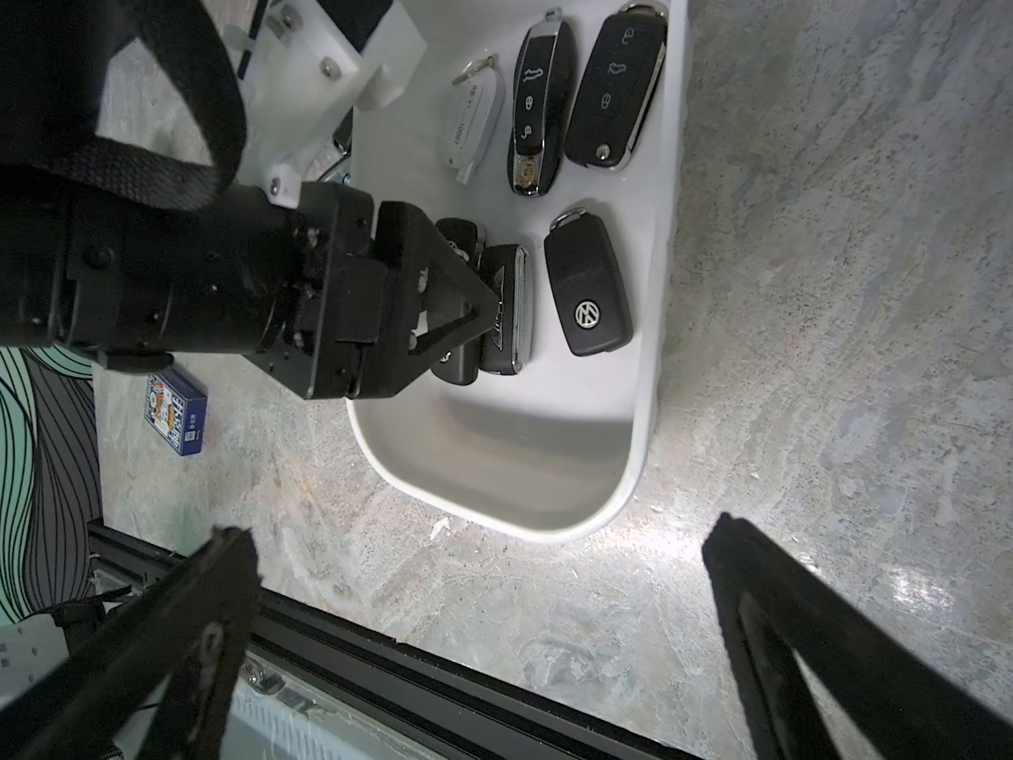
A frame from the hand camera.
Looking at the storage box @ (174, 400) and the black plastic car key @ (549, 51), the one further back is the storage box.
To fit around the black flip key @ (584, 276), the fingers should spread 0.035 meters.
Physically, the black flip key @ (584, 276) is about 0.072 meters in length.
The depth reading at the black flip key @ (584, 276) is 0.235 meters.
